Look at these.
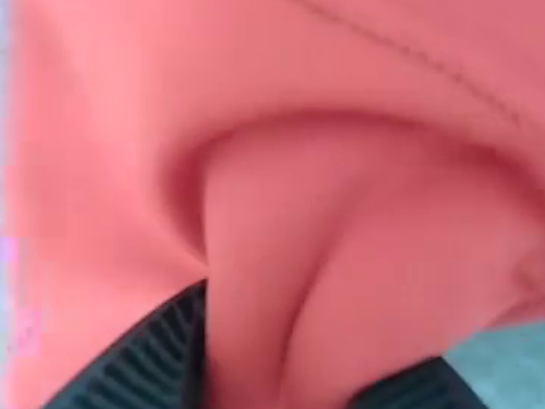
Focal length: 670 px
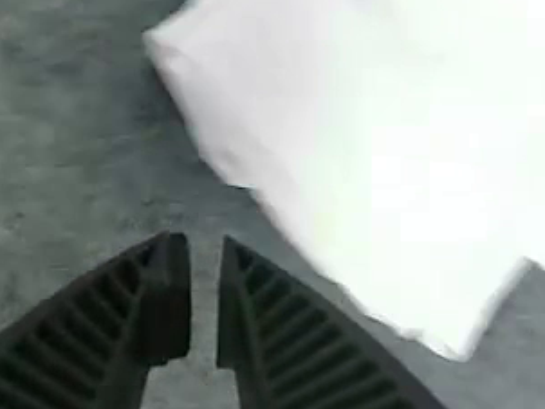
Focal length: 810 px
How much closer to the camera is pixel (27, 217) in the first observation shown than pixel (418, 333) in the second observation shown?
104 millimeters
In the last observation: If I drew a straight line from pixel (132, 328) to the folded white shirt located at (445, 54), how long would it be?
about 192 millimeters
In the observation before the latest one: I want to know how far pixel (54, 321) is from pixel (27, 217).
about 28 millimeters
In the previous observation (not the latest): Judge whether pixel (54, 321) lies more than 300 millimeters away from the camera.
no
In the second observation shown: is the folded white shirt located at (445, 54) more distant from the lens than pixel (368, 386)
yes
